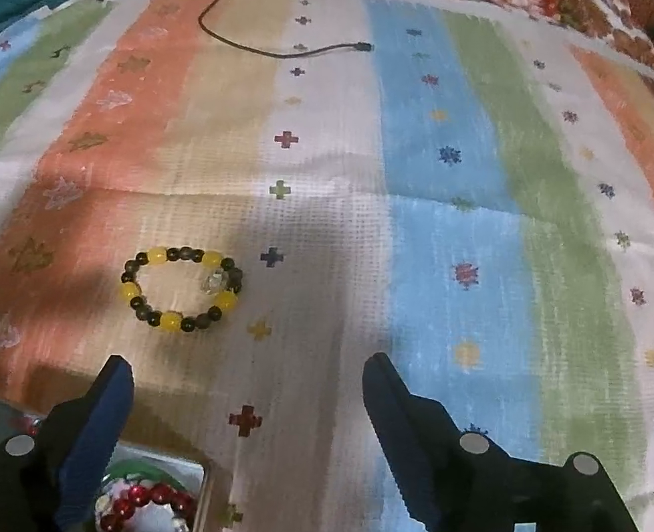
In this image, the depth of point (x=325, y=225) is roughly 29 centimeters.
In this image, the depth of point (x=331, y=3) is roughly 48 centimeters.
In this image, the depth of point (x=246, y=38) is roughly 42 centimeters.
